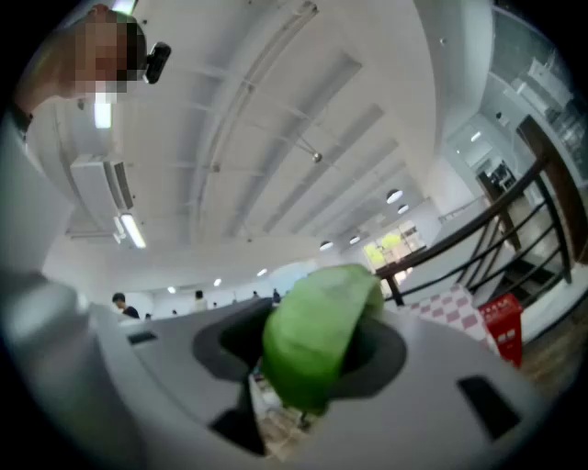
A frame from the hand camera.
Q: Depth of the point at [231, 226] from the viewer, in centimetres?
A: approx. 402.1 centimetres
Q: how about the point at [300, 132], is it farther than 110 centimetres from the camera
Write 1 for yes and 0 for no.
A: 1
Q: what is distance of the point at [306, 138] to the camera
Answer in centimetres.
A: approx. 246.5 centimetres
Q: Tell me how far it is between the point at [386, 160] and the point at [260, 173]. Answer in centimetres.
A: approx. 370.9 centimetres
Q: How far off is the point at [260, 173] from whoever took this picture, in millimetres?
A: approx. 2805 millimetres
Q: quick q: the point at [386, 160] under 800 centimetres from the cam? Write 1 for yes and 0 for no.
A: 1
